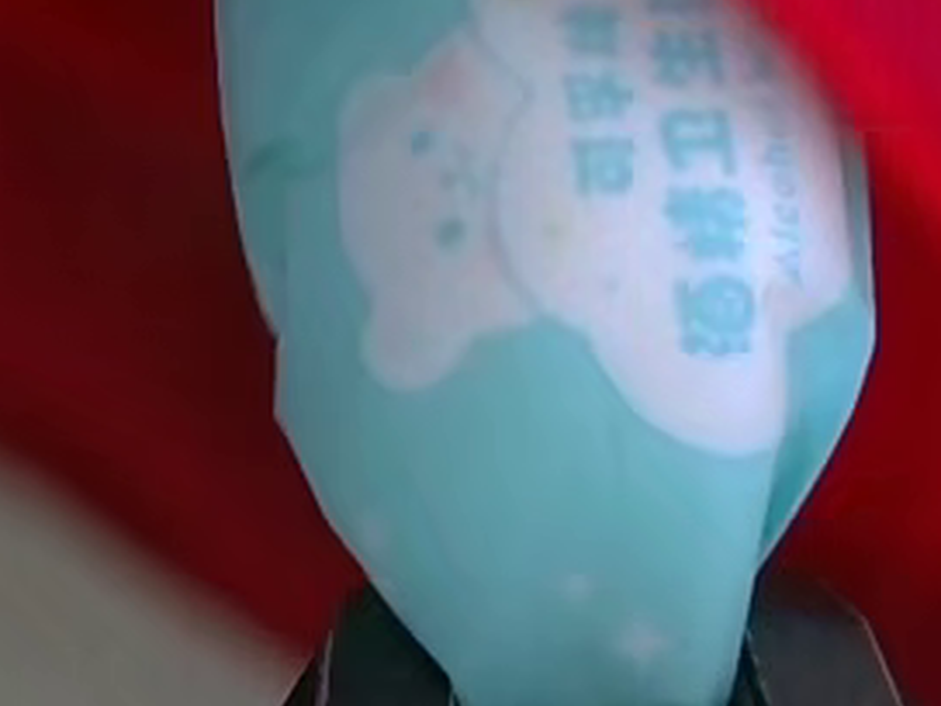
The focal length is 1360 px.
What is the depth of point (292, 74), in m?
0.078
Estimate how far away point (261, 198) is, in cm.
7.9
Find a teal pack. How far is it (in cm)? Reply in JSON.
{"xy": [555, 205], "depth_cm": 7.2}
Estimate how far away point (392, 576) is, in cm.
7.2
